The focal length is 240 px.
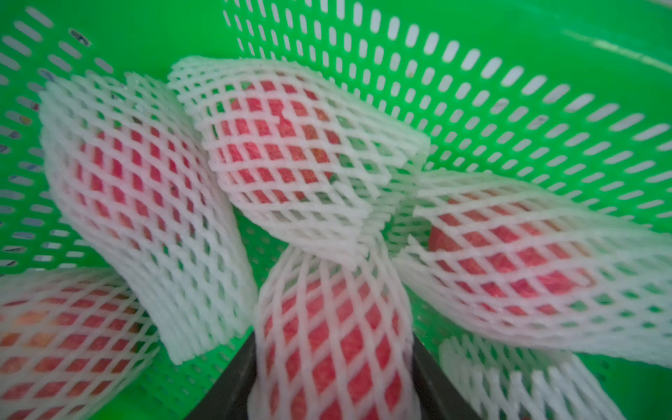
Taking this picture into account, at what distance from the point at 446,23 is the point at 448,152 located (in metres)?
0.056

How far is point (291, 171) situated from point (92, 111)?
0.322 ft

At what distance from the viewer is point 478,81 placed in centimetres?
8.5

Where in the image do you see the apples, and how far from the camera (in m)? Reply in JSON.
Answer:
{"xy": [284, 138], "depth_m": 0.091}

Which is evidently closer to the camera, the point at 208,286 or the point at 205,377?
the point at 208,286

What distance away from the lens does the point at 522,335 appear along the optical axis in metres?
0.085

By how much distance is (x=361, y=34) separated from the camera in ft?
0.303

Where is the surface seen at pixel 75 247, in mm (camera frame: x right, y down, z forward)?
(-151, 24, 137)

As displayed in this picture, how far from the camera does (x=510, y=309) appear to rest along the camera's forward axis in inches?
3.34

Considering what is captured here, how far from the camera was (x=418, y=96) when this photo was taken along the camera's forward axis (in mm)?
101

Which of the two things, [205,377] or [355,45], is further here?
[205,377]

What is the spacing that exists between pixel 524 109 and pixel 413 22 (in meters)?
0.049

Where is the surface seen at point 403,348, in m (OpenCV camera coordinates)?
(0.022, 0.043, 0.074)

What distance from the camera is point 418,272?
0.098m

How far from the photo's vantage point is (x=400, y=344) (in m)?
0.074

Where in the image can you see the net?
(203, 308)

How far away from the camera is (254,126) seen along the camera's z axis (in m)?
0.093

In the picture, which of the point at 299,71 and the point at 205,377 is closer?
the point at 299,71

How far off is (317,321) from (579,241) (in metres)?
0.093
